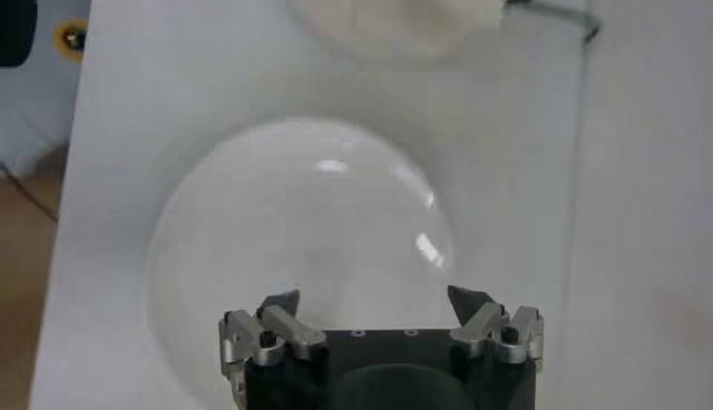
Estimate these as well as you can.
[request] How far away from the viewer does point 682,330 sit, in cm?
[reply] Estimated at 37.7 cm.
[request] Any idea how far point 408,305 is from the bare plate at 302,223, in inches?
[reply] Approximately 5.9 in.
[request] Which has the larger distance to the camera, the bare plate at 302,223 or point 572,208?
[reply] The farther one is point 572,208.
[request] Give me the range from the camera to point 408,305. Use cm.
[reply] Somewhere near 41.3 cm.
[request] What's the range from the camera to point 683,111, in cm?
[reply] Its depth is about 40.5 cm.
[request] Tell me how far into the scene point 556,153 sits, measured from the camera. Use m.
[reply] The camera is 0.505 m from point 556,153.
